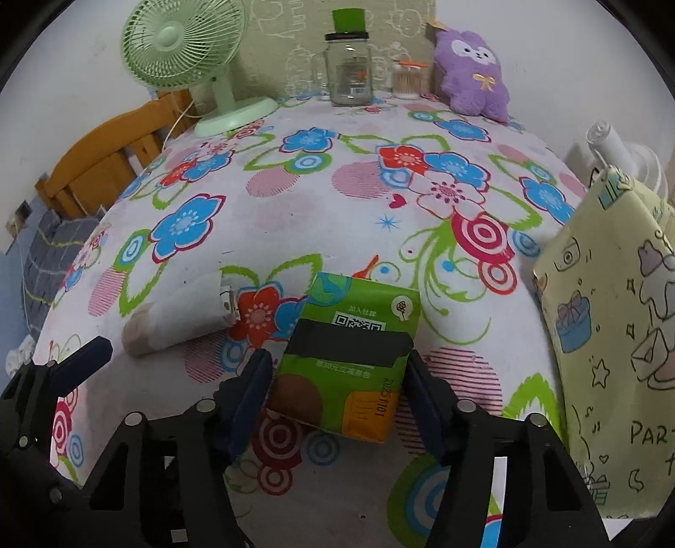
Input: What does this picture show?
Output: A black gripper is positioned around a green packet on a table with a colourful flowered cloth, with a fan, jars and a plush toy behind it.
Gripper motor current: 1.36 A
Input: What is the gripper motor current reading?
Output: 1.36 A
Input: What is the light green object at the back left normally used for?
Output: Blowing air to cool people
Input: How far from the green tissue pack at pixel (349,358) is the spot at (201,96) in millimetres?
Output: 682 millimetres
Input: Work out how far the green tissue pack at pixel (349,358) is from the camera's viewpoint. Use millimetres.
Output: 106 millimetres
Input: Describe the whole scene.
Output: A table with a bright floral cloth fills most of the view, and a green and orange packet with a dark band lies between the black jaws of a gripper. A whitish rolled-looking item lies to the left of the packet, and a pale yellow patterned bag stands on the right. At the back are a light green fan, a glass jar, a smaller jar and a purple plush toy.
